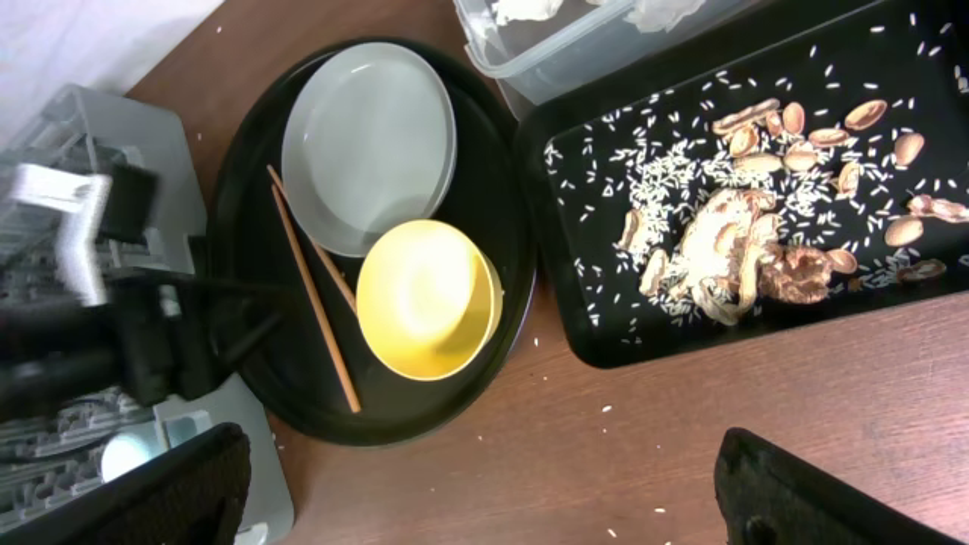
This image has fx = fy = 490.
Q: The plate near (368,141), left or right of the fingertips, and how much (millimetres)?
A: Left: 105 mm
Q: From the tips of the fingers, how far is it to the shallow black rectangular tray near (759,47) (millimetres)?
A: ~342 mm
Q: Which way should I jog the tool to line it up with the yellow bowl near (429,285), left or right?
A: Left
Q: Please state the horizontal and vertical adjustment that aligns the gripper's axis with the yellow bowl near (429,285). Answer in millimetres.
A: Left: 45 mm, down: 111 mm
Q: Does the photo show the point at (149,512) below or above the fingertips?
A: Below
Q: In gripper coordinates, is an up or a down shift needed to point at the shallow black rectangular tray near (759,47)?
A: Up
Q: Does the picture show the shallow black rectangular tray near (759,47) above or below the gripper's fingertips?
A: Above
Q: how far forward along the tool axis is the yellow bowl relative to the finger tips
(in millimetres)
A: ~299 mm
